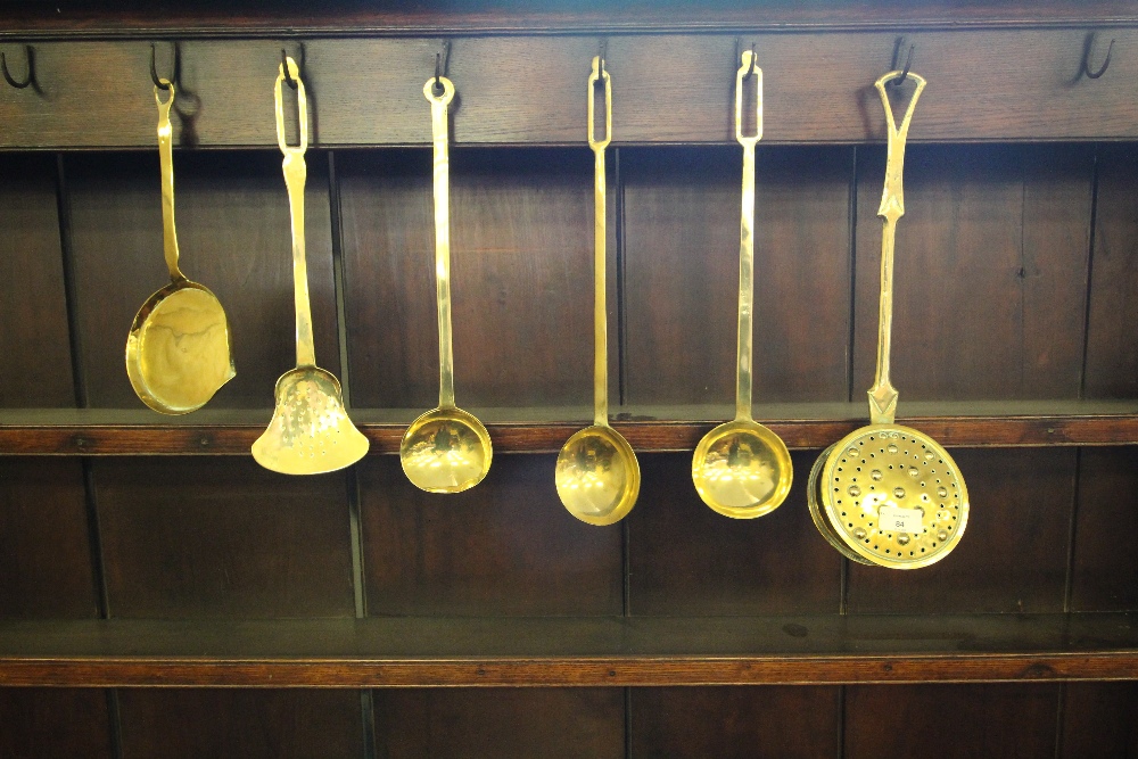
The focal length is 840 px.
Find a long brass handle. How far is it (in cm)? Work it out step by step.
Position in the image: (745, 234)
Endpoints: (742, 419), (749, 50)
Size in the image = sqrt((749 - 742)**2 + (419 - 50)**2) = 369 px
Real size ~ 39.0 cm
Distance from the camera = focal length * real size / size in the image = 840 * 39.0 / 369 = 88.8 cm
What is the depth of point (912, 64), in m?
0.871
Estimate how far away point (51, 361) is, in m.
1.032
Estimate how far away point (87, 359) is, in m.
1.034
